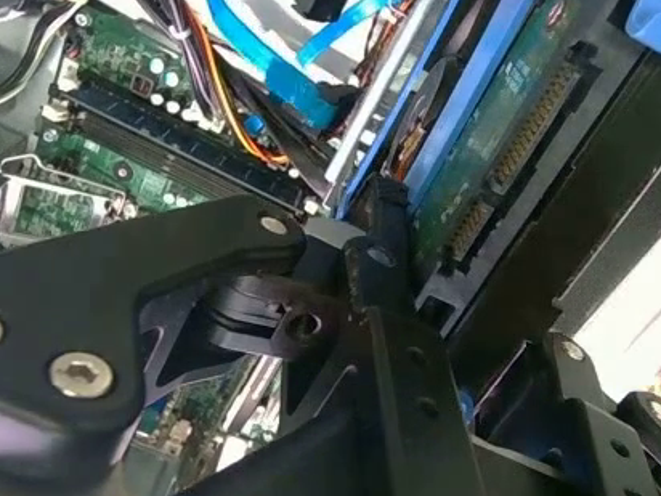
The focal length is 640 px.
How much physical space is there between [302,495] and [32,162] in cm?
36.3

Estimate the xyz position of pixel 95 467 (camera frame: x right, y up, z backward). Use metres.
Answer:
(-0.024, -0.023, -0.066)

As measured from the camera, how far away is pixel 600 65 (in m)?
0.10

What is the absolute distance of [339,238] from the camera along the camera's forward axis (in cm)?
12.4

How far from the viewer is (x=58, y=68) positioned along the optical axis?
1.186 feet

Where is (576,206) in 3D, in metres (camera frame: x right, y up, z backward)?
(0.041, 0.007, -0.104)

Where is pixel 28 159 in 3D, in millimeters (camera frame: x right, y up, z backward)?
(-171, 50, -381)

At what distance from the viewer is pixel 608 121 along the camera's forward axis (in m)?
0.10

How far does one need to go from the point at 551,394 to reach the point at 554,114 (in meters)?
0.05

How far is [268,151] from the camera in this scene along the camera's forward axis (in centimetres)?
34.2

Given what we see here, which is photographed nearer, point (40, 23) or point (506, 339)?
point (506, 339)

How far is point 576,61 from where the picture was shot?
0.10 metres

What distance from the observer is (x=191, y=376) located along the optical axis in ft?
0.34

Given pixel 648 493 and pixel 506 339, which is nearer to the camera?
pixel 648 493

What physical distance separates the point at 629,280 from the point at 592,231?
0.34 metres

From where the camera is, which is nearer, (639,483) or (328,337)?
(639,483)

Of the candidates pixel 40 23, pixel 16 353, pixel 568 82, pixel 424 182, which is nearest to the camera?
pixel 16 353

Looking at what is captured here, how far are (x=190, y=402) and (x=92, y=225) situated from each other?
0.491ft

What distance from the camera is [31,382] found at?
6.5 cm

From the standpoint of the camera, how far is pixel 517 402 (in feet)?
0.37

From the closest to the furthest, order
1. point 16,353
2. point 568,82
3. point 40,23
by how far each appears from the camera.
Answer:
1. point 16,353
2. point 568,82
3. point 40,23

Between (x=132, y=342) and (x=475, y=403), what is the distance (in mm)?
74

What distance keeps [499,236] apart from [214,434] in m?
0.34
